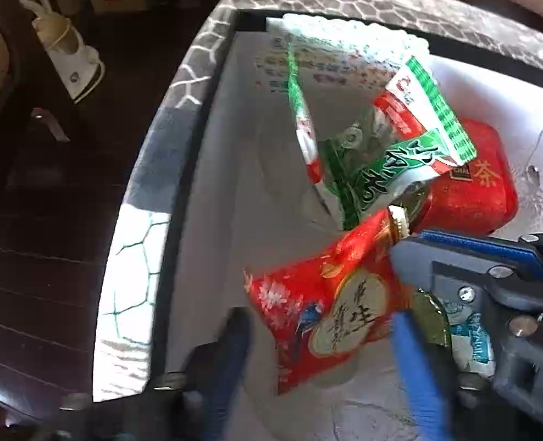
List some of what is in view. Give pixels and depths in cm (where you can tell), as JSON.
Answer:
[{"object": "clear glass dish", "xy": [351, 438]}, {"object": "round cream label", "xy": [361, 306], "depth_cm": 12.8}]

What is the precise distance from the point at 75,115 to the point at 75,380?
24.85 inches

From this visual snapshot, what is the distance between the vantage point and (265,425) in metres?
0.180

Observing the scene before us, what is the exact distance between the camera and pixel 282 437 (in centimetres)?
17.7

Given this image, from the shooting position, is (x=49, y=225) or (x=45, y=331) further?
(x=49, y=225)

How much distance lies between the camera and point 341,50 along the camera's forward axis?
0.577 feet

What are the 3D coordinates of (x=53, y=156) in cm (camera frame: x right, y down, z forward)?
(-59.0, -17.1, 76.2)

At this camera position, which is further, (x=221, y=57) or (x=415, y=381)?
(x=221, y=57)

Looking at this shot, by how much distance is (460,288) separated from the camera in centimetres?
9.5

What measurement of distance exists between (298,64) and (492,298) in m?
0.166

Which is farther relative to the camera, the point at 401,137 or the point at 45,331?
the point at 45,331

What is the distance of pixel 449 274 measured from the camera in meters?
0.099

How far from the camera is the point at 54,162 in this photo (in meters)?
0.755

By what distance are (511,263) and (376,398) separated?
139 millimetres

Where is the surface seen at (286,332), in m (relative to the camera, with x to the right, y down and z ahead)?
(0.004, 0.038, 0.111)

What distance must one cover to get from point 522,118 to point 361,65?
12.9cm

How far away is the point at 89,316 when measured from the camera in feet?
2.020

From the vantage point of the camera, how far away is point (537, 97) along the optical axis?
17.1cm
